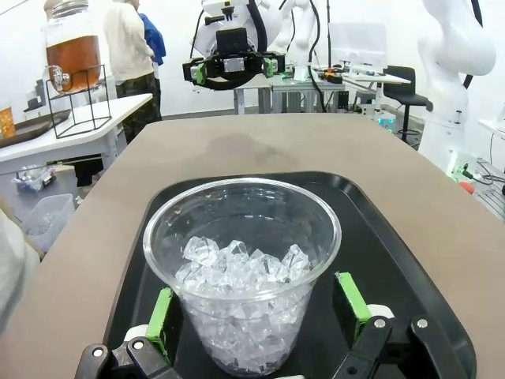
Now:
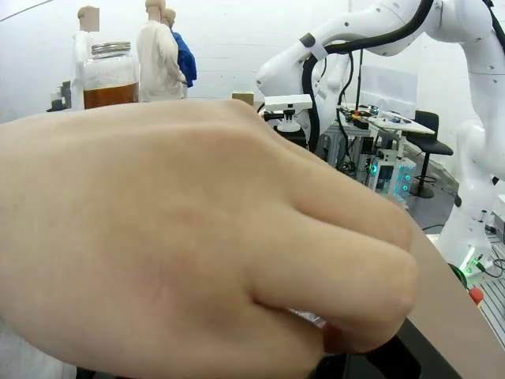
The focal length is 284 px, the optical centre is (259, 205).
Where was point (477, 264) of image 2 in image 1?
[464, 173]
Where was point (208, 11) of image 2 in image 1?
out of view
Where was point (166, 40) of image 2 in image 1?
[131, 17]
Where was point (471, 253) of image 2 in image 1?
[454, 159]
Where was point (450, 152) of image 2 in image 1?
[430, 104]
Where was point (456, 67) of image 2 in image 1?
[427, 20]
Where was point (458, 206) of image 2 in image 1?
[431, 110]
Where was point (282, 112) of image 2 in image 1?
[221, 13]
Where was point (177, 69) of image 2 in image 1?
[143, 43]
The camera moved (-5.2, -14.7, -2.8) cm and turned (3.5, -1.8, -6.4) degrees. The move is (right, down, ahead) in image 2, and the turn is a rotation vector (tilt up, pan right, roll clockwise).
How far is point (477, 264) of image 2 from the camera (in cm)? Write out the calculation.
In image 1: (464, 173)
Lens distortion: too large to triangulate
Depth ≈ 59.3 cm
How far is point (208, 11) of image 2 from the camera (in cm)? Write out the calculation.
In image 1: out of view, so can't triangulate
Depth ≈ 317.5 cm
